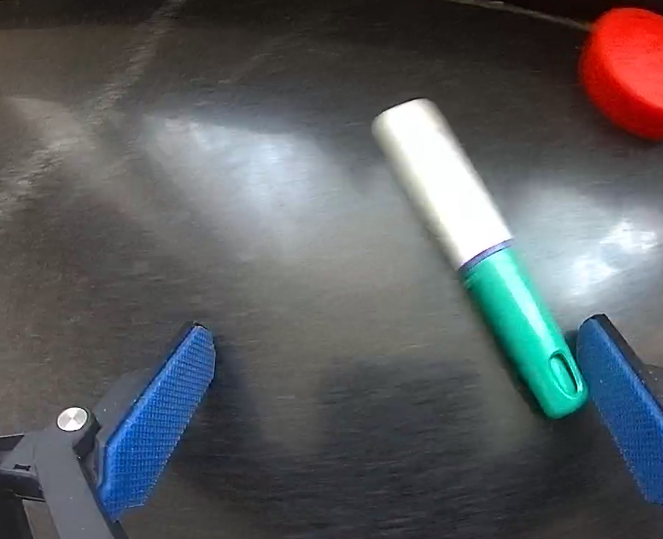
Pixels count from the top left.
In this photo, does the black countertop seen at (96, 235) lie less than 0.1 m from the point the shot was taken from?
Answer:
No
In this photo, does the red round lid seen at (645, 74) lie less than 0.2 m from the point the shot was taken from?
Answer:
Yes
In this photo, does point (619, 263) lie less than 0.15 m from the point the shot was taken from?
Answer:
Yes
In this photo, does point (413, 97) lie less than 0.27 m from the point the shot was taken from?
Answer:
Yes
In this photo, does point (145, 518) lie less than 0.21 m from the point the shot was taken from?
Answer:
Yes
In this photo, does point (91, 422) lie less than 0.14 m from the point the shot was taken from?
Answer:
Yes
